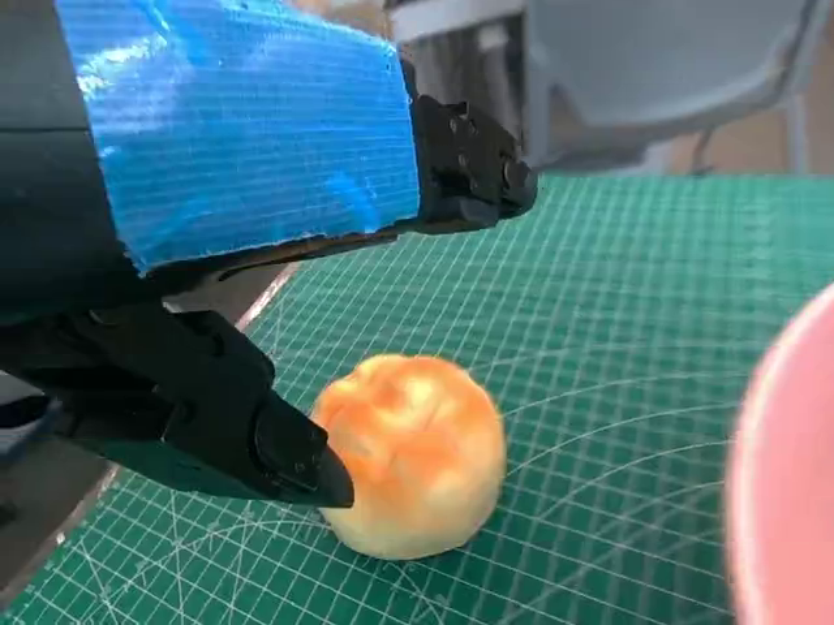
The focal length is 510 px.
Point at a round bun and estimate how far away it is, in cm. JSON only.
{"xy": [407, 453], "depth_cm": 16.4}
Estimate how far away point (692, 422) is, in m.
0.20
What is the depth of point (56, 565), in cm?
22.0
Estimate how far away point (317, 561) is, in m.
0.19
